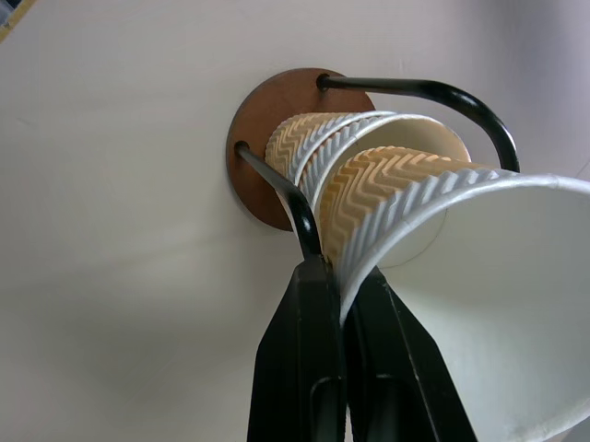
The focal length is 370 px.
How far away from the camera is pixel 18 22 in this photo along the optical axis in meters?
0.166

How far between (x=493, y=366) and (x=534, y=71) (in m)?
0.293

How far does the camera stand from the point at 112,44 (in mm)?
183

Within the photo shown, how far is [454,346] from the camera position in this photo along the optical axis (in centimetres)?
11.5

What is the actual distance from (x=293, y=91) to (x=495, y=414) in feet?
0.620

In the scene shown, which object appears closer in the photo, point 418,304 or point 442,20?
point 418,304

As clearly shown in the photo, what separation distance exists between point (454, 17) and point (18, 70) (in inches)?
10.52

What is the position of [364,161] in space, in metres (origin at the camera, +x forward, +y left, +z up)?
(0.114, -0.023, 0.019)

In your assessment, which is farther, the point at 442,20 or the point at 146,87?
the point at 442,20

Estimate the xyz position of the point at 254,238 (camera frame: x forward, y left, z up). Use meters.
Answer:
(0.249, 0.024, -0.011)

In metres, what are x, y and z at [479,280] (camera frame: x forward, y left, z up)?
(0.115, -0.060, -0.019)

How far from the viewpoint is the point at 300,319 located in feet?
0.215

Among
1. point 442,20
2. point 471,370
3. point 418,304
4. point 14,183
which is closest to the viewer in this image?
point 471,370

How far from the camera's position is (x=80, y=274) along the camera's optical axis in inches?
8.52

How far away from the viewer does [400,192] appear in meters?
0.078

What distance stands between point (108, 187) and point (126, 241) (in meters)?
0.035

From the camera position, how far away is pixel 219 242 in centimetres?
24.0

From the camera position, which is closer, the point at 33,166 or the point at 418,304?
the point at 418,304

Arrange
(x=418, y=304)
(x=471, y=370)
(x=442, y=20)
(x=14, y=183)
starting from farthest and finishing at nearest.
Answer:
(x=442, y=20) > (x=14, y=183) > (x=418, y=304) > (x=471, y=370)

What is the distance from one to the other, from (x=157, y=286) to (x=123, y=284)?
20 mm

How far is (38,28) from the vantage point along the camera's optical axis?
0.170 metres

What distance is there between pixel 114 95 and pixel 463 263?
0.186 metres

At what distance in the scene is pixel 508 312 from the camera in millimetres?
107
